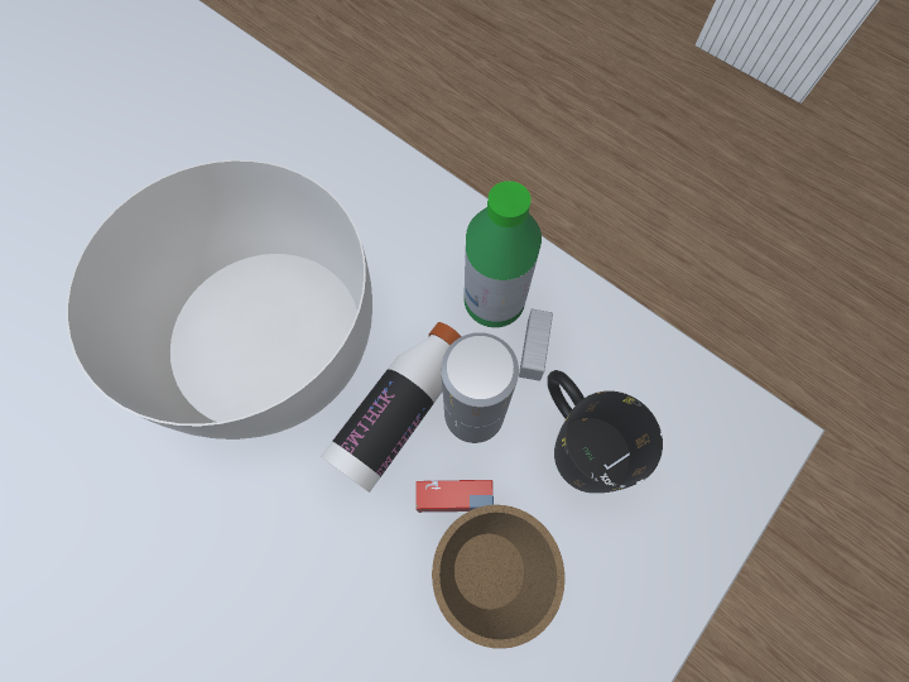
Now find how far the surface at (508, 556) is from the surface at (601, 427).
13.5 cm
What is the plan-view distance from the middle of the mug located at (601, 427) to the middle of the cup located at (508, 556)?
12.9 cm
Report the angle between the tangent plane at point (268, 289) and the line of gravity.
90 degrees
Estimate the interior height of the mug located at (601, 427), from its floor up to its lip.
6.9 cm
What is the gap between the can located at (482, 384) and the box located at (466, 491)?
3.5 cm
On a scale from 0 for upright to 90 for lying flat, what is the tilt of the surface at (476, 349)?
90 degrees
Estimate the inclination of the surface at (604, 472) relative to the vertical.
90 degrees
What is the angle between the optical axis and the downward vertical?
21 degrees
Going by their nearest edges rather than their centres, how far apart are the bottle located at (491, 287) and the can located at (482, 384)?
5.9 cm
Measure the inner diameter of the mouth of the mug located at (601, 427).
7.0 cm
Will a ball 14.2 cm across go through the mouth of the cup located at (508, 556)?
no
